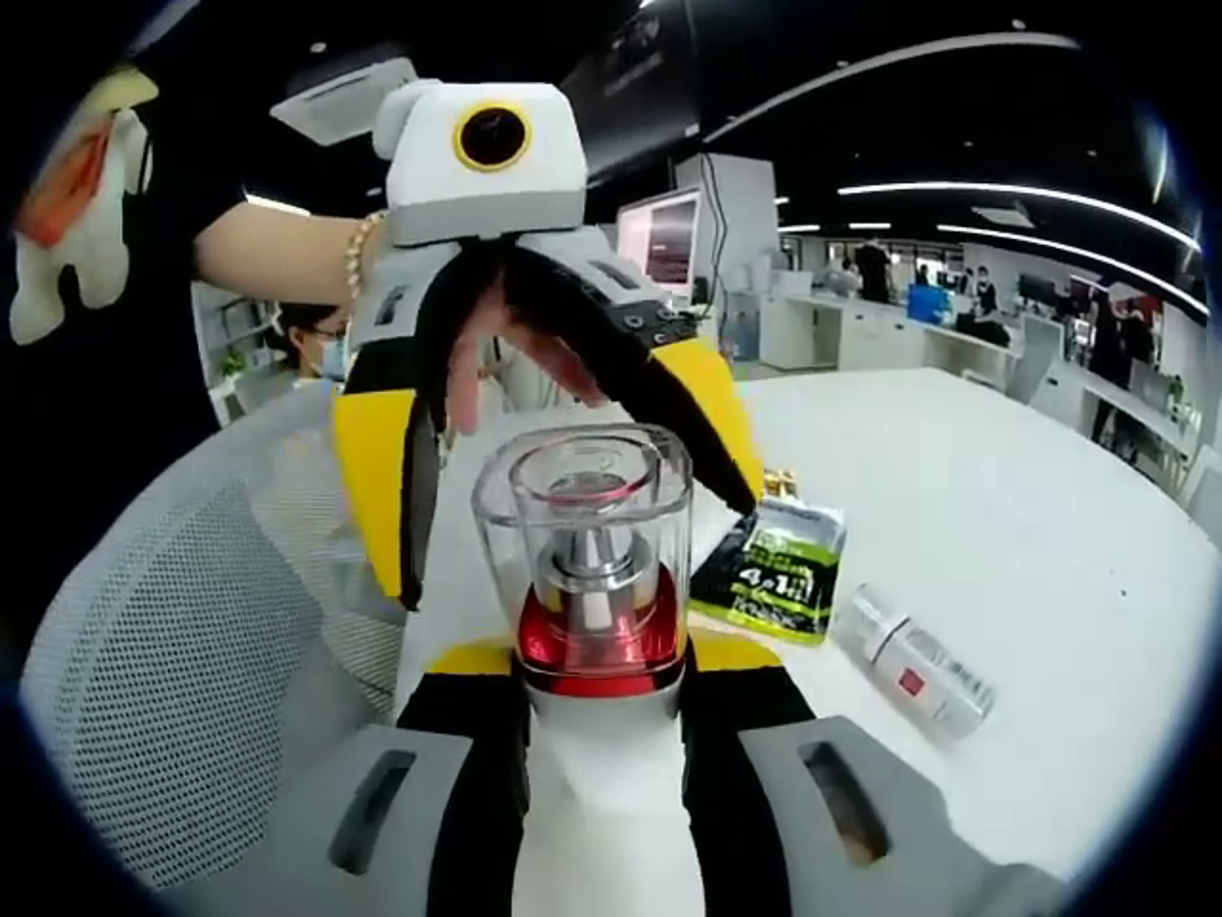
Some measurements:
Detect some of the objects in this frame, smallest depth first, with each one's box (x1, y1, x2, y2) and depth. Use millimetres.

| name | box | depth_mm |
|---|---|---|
| black green snack pouch | [689, 497, 846, 644] | 264 |
| white face mask | [309, 336, 346, 382] | 626 |
| computer monitor | [617, 189, 701, 298] | 746 |
| blue box | [907, 285, 951, 325] | 1863 |

